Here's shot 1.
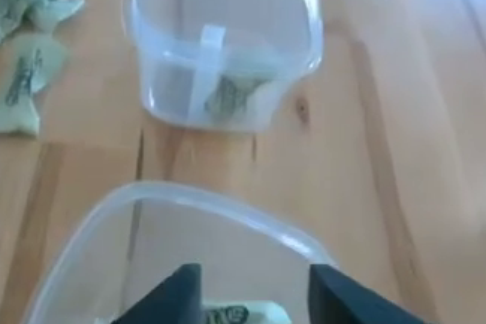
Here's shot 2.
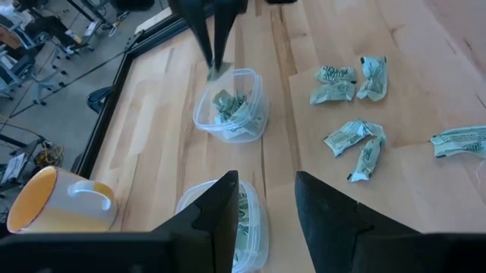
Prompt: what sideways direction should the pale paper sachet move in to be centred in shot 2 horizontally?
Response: Left

